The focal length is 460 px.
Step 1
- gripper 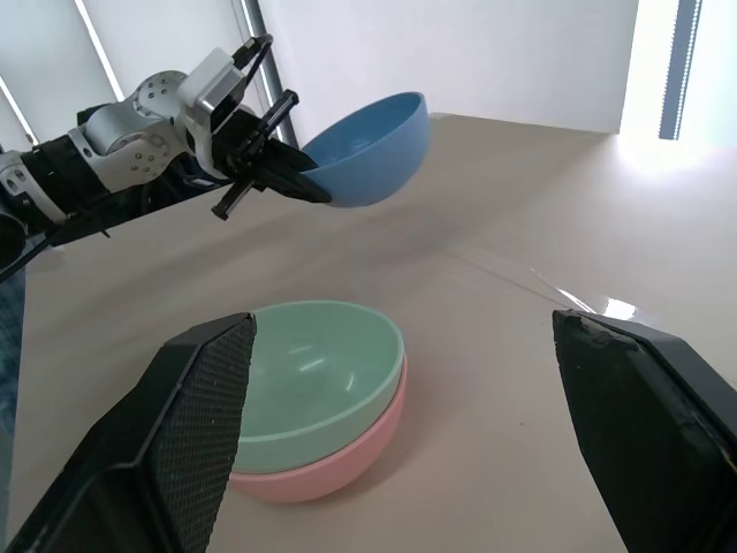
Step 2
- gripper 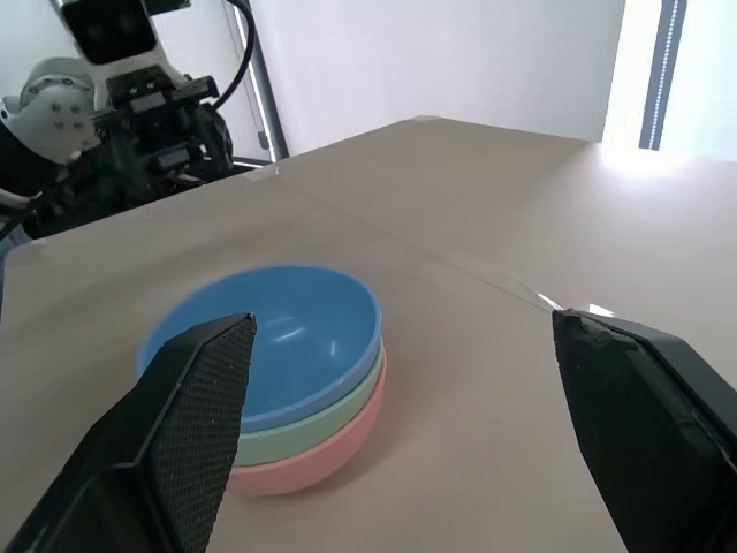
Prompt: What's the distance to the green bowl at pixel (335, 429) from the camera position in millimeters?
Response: About 216mm.

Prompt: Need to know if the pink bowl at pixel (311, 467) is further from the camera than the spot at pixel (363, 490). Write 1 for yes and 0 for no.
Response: 0

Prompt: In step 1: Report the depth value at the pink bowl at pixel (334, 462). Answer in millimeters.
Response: About 213mm.

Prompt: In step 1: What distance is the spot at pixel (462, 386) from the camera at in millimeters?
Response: About 305mm.

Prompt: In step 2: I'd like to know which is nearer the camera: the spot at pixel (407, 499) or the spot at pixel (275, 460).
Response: The spot at pixel (275, 460).

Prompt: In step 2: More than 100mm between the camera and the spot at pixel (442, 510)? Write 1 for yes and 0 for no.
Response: 1

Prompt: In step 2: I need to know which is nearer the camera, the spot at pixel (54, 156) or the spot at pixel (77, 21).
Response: The spot at pixel (77, 21).

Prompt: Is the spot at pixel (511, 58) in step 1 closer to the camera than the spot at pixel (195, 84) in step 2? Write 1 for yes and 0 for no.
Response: 0

